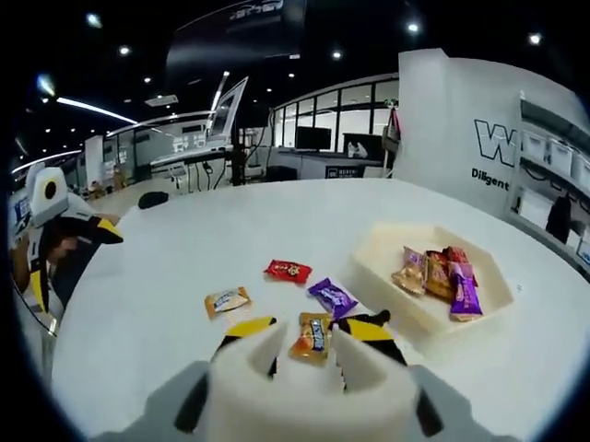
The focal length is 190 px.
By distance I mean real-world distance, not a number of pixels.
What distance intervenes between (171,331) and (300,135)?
107.95 inches

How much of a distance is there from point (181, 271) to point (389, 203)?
1.617 ft

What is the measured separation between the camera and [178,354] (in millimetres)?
101

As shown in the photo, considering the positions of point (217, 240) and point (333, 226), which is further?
point (333, 226)

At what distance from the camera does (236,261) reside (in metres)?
0.221

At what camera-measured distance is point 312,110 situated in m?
4.279

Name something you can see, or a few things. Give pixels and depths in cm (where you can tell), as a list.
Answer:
- white table (185,266): 20.0 cm
- red packet (288,270): 19.8 cm
- cream tray (489,298)
- orange snack packet (312,336): 12.7 cm

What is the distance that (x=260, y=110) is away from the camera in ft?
6.755

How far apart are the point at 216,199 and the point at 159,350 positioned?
40.1 centimetres

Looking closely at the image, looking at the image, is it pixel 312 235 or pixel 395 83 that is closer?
pixel 312 235

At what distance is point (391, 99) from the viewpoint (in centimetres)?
248.0

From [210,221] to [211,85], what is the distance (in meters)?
4.960

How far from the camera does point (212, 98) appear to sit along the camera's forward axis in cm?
389.7

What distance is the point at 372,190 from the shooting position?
0.627 meters

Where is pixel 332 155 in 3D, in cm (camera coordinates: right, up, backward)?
(30.9, 92.9, -220.7)

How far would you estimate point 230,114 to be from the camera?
1.621ft

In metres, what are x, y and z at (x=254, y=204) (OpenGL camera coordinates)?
(-0.114, 0.059, -0.412)

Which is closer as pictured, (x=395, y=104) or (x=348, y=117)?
(x=395, y=104)
